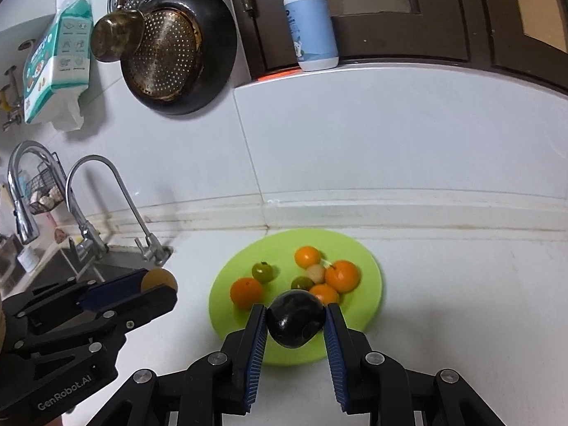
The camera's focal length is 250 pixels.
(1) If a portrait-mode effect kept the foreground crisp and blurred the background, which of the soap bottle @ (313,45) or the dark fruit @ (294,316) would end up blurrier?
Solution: The soap bottle
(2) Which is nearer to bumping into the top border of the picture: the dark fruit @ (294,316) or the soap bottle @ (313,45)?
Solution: The soap bottle
